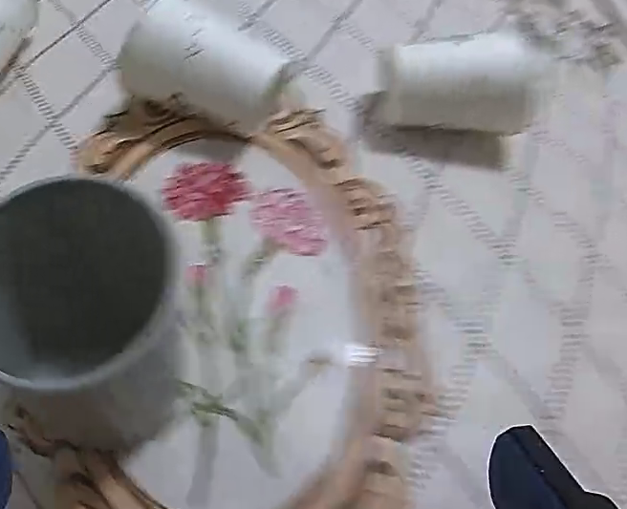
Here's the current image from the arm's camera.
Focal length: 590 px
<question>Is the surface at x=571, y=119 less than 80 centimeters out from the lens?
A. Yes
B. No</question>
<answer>A</answer>
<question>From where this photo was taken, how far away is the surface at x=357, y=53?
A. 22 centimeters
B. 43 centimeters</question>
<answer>B</answer>
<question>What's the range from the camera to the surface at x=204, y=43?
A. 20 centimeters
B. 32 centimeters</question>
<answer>B</answer>
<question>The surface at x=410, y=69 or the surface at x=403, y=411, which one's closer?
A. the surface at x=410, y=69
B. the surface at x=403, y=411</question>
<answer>B</answer>
